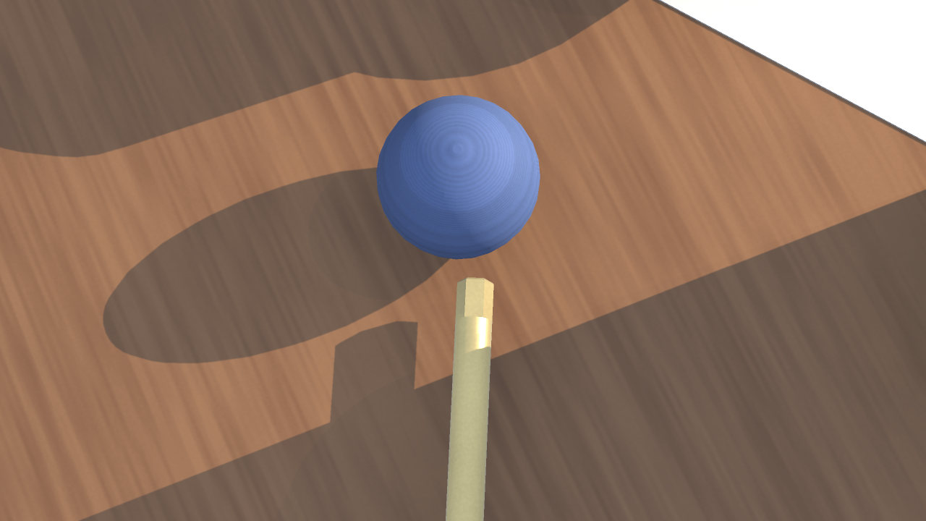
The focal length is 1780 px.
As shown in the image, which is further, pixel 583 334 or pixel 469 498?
pixel 583 334

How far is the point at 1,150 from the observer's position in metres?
0.46

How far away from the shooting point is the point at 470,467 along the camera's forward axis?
1.366 feet

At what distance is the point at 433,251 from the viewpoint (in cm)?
42.7

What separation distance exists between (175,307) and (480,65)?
10.0 centimetres

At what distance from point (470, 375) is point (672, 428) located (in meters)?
0.05

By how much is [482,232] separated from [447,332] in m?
0.04

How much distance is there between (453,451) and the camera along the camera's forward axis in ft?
1.37

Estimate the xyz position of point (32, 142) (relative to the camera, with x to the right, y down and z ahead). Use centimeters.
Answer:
(-11.1, -3.0, 45.8)

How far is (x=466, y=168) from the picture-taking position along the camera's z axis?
0.41 metres

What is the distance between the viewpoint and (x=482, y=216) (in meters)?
0.42

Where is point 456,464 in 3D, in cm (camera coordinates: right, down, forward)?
(-0.2, 4.8, 41.7)

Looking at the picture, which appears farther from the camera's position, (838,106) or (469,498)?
(838,106)

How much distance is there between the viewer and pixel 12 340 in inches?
17.45

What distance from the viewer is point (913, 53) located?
0.46 metres

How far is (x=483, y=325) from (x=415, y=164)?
43 mm

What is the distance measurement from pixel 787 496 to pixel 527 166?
0.334ft

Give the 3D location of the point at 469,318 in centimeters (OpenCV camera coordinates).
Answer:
(0.1, 1.4, 42.7)

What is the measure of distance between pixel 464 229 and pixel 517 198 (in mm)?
15

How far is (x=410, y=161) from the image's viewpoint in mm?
417
